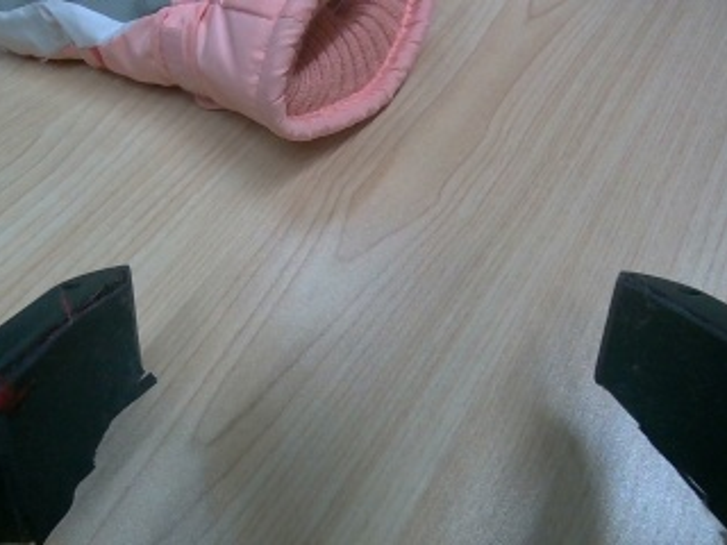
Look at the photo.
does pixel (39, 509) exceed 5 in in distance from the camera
no
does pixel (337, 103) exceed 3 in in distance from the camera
yes
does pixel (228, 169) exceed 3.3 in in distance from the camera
yes
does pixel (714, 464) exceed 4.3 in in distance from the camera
no
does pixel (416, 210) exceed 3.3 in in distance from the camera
yes
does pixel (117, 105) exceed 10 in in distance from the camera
no
